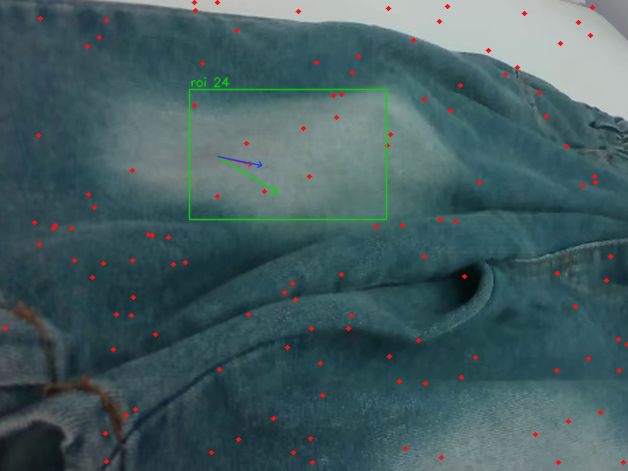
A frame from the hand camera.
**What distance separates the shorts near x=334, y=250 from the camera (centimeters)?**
30.0 cm

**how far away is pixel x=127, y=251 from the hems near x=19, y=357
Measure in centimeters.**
6.1 cm

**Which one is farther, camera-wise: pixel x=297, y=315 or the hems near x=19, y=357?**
pixel x=297, y=315

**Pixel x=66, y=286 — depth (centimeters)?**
22.7 cm

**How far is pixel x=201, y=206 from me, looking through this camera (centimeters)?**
29.0 cm

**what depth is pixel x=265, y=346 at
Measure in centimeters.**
24.9 cm

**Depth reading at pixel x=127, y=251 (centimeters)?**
25.2 cm

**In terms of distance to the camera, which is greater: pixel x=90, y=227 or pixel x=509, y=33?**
pixel x=509, y=33

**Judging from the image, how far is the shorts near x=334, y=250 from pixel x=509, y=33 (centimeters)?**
43.3 cm

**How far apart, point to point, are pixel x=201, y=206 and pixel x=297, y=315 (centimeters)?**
5.8 cm

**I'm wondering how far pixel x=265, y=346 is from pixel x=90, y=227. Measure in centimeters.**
6.4 cm

